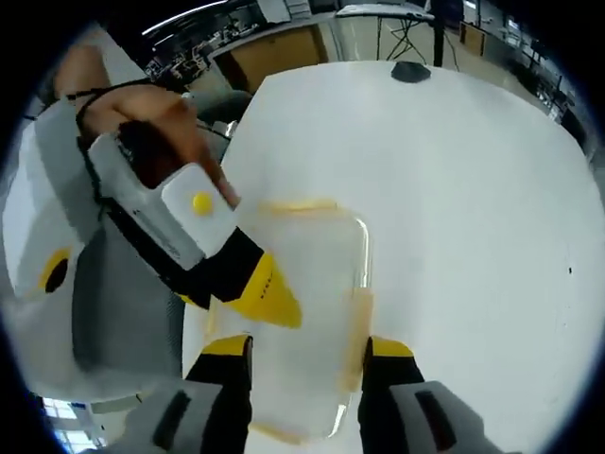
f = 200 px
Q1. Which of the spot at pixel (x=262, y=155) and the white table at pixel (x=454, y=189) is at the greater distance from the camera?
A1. The spot at pixel (x=262, y=155) lies farther out.

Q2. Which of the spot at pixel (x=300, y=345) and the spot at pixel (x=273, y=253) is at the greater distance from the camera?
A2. The spot at pixel (x=273, y=253) lies farther out.

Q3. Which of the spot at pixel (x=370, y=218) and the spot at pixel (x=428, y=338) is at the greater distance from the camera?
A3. The spot at pixel (x=370, y=218) lies farther out.

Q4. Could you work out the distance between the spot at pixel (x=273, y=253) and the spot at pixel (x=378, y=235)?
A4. Around 114 millimeters.

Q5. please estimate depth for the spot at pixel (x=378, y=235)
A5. Looks like 191 millimeters.

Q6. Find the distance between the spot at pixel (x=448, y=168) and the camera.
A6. The camera is 186 millimeters from the spot at pixel (x=448, y=168).

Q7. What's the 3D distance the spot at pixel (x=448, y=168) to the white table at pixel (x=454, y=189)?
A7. Roughly 31 millimeters in a straight line.

